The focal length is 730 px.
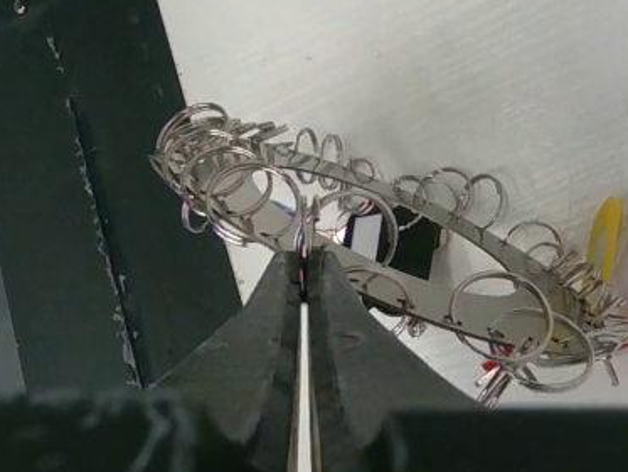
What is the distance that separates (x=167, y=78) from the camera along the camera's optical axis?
0.34 m

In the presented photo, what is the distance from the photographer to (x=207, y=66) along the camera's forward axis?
0.33m

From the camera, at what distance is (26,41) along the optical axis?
0.38 m

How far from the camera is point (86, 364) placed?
1.157 ft

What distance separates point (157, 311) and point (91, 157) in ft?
0.28

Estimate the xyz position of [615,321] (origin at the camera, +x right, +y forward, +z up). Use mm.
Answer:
(108, 264, -30)

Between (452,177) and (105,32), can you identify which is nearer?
(452,177)

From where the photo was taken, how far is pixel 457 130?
0.951 ft

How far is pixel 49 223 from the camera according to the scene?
0.36 meters

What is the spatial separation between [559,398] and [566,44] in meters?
0.13

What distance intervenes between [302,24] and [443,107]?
76 mm

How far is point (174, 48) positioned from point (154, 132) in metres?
0.04

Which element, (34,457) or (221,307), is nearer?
(34,457)

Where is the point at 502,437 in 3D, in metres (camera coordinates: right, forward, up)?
(0.008, 0.033, -0.009)

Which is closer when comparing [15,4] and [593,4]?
[593,4]

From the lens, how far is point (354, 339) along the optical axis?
3.82 inches

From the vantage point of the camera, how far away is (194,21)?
1.111 ft
